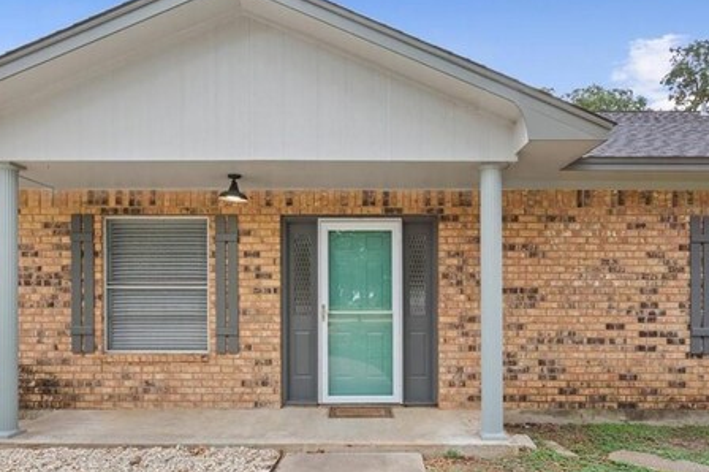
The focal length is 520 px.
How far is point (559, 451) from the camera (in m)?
4.734
